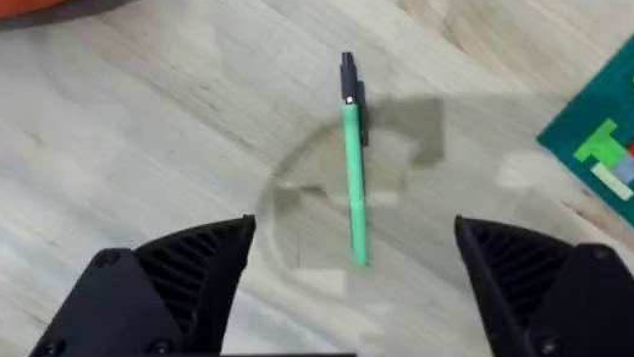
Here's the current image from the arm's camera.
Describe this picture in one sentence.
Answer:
A green pen with a dark top lies on a pale surface between two black gripper fingers, with part of a teal item with colored shapes at the right edge and something orange in the top left corner.
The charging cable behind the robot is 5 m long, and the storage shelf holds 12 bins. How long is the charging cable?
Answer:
The charging cable is 5 m long.
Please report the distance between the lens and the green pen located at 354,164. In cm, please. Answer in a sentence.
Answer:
Seen from the camera, the green pen located at 354,164 lies at a depth of 30.2 cm.
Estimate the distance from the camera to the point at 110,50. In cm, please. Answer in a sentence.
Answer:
The camera's distance to the point at 110,50 comes out to 31.7 cm.
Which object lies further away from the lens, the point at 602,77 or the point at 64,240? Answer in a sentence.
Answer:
Seen from the camera, of the point at 602,77 and the point at 64,240 the further one is the point at 64,240.
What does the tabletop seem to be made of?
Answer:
Wood, or a wood-look material
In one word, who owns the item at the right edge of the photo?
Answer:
Unknown
